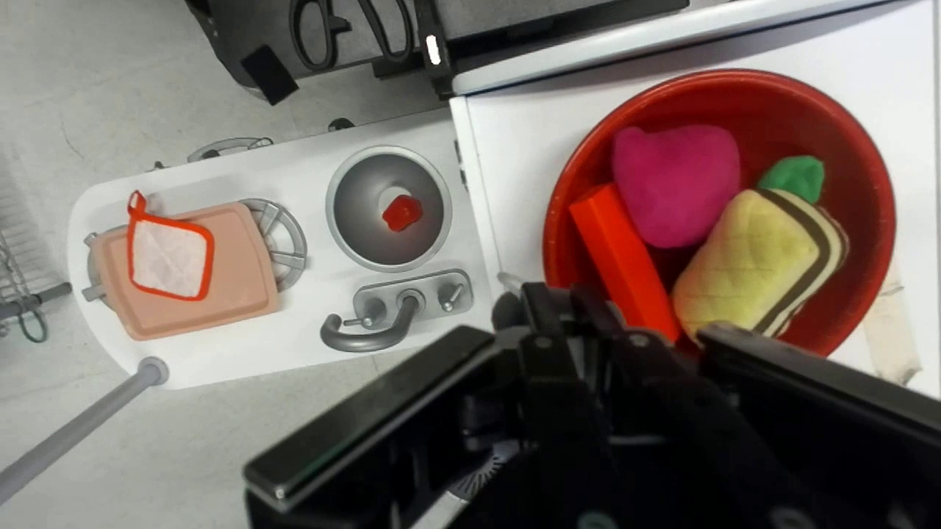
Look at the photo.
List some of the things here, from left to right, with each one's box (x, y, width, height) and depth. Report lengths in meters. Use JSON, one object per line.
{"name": "toy kitchen sink", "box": [68, 0, 871, 397], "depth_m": 0.722}
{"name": "white red potholder", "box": [127, 191, 87, 110], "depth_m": 0.681}
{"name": "grey toy faucet", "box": [320, 289, 104, 64], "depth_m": 0.661}
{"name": "small red object", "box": [382, 195, 40, 37], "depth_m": 0.719}
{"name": "red bowl", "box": [543, 70, 352, 286], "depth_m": 0.256}
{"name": "small red object", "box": [569, 183, 112, 159], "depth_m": 0.262}
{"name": "pink plush toy", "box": [612, 125, 128, 123], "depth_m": 0.254}
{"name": "yellow plush sandwich", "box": [672, 189, 176, 151], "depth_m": 0.238}
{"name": "green plush toy", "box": [757, 156, 68, 48], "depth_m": 0.266}

